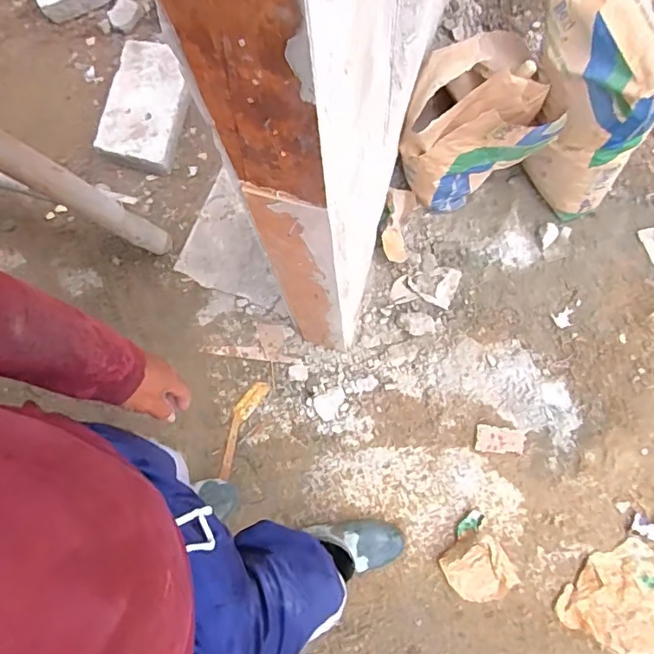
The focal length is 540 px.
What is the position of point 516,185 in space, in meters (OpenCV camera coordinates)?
(0.524, -0.391, 1.482)

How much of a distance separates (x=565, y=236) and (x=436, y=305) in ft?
1.352

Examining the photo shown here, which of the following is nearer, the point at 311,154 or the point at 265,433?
the point at 311,154

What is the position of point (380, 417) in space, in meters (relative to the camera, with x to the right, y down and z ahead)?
(0.130, 0.221, 1.311)

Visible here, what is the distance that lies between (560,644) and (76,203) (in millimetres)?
1418

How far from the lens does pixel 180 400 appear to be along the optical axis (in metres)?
0.680

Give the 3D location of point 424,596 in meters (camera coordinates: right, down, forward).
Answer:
(0.220, 0.611, 1.231)

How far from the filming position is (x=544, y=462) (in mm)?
1270

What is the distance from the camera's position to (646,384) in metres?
1.343

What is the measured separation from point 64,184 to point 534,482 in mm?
1209

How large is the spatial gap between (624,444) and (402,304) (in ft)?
2.047

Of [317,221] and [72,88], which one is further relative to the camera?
[72,88]

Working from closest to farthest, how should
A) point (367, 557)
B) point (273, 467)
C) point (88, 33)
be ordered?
1. point (367, 557)
2. point (273, 467)
3. point (88, 33)

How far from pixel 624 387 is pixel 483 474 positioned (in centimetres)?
42.2

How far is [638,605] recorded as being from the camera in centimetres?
123.5

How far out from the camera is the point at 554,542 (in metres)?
1.259

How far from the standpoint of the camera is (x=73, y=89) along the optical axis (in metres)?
1.584

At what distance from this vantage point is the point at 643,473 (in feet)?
4.179

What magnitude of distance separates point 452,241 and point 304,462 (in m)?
0.696

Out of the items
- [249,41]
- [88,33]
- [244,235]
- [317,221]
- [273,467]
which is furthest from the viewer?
[88,33]

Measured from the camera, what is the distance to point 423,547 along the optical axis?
4.073 ft

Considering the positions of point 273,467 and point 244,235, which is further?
point 244,235

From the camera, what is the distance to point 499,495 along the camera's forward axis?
1269 mm
